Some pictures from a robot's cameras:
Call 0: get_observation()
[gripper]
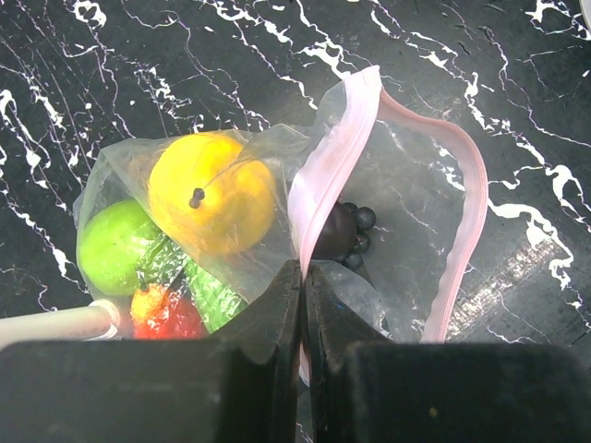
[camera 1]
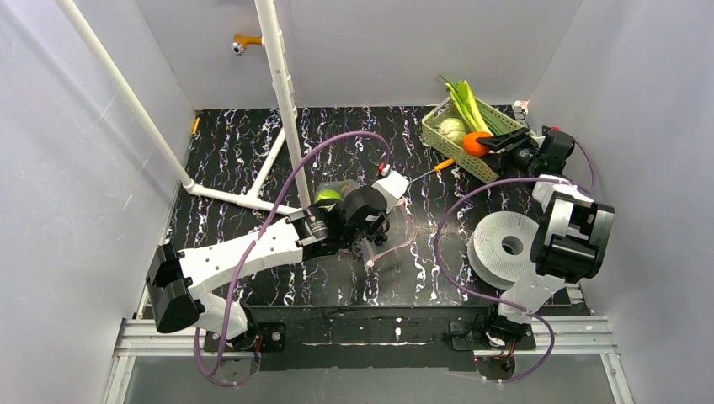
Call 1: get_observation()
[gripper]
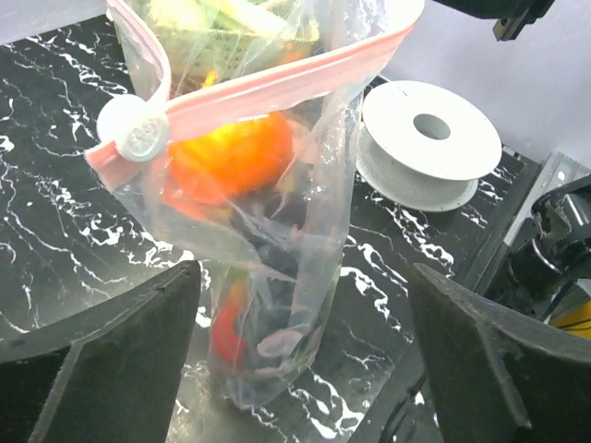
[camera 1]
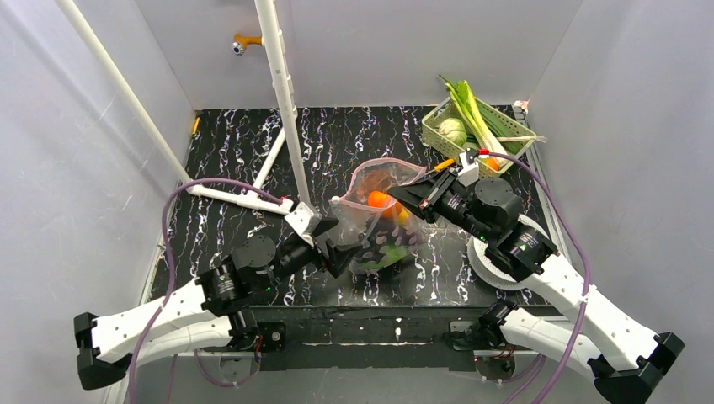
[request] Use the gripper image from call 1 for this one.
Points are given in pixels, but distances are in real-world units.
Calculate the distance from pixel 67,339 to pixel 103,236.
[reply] 39.5 centimetres
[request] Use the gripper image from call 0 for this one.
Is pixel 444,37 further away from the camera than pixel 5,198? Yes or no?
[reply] no
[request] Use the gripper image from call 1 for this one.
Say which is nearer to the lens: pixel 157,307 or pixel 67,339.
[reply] pixel 67,339
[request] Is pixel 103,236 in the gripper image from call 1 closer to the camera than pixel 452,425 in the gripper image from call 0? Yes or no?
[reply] no
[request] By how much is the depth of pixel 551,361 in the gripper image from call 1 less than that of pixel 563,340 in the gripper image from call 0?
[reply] 23.5 centimetres
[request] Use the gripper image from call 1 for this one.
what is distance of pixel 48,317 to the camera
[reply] 37.8 centimetres
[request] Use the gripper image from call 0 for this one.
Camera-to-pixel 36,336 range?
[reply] 25.3 centimetres
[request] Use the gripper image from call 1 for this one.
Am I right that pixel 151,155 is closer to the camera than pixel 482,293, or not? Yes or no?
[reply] yes
